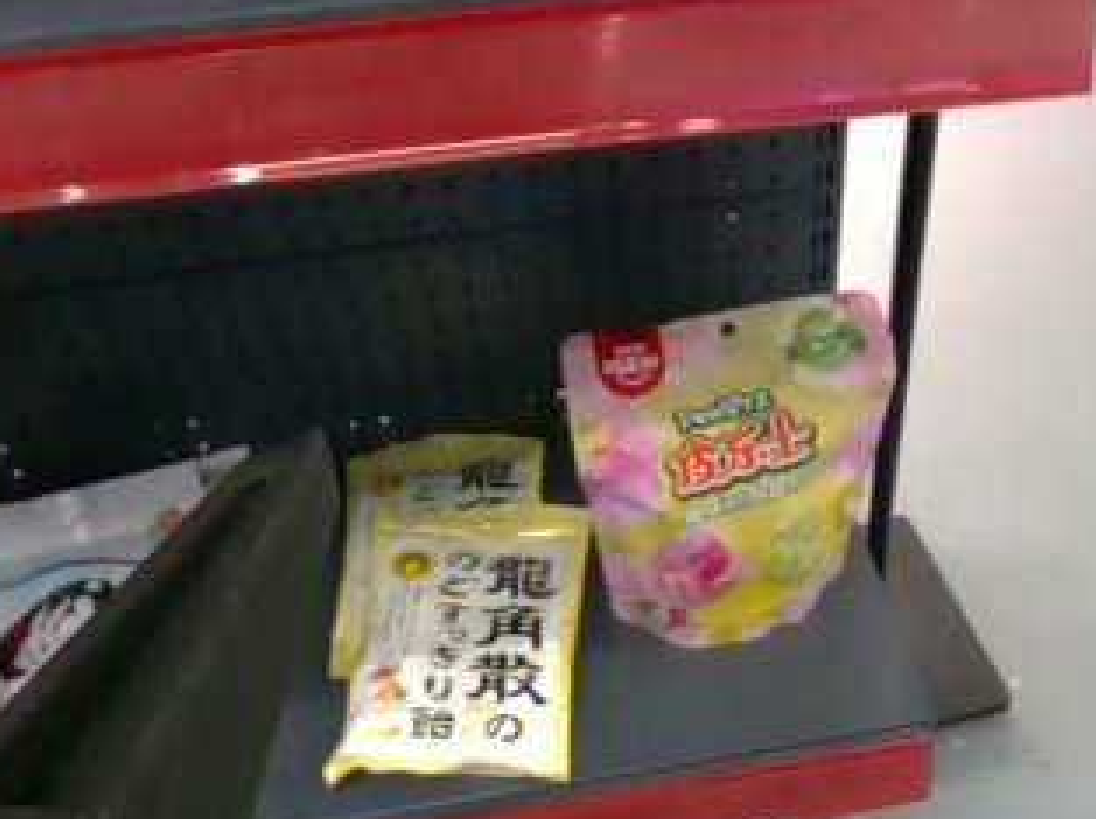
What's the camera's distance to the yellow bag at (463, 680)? 652 mm
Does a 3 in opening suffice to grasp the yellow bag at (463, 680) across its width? no
